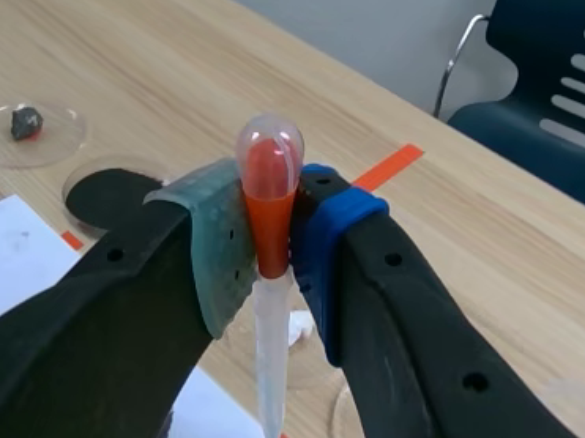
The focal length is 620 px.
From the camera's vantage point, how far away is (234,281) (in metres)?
0.110

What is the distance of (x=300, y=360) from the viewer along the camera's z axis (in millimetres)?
427

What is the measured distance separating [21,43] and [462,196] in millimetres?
478

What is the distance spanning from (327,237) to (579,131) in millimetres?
1274

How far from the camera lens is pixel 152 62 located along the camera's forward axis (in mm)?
659

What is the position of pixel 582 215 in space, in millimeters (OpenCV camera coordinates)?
(284, -3, 588)

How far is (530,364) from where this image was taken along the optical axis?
0.454 metres

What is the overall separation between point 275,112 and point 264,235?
53.3cm

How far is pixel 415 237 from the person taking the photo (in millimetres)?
531

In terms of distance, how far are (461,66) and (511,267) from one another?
0.868m

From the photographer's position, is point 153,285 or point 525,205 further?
point 525,205

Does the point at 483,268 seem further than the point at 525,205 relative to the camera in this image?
No

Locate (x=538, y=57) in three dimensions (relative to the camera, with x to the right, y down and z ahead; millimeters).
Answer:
(470, -308, 1132)

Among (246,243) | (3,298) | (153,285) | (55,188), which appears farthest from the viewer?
(55,188)

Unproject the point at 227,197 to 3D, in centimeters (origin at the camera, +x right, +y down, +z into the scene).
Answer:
(-1.0, -0.4, 10.0)

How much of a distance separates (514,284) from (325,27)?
93.0 centimetres

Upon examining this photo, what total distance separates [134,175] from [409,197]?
24.4 centimetres

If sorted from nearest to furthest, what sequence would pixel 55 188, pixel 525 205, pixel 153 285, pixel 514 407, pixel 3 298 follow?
pixel 514 407 → pixel 153 285 → pixel 3 298 → pixel 55 188 → pixel 525 205

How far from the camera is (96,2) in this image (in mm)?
732

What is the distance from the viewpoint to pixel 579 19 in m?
1.056

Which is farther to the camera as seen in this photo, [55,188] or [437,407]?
[55,188]

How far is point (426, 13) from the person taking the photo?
122.2cm

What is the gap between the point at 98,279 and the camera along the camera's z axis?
7.7 centimetres
